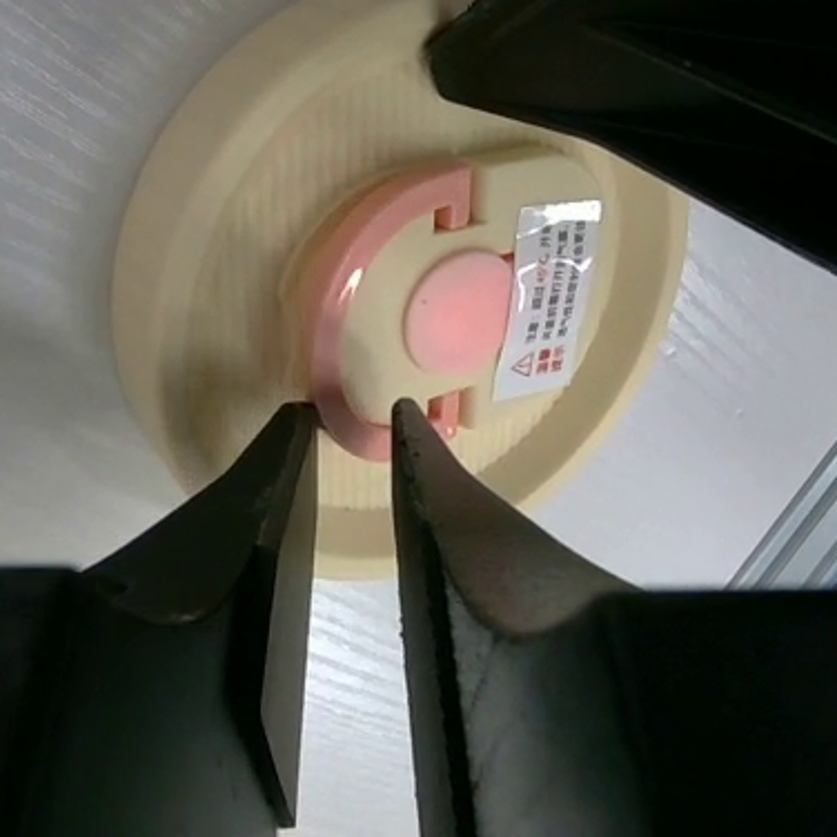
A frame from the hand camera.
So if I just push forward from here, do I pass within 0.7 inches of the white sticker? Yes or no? no
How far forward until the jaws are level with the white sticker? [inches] ~1.4 inches
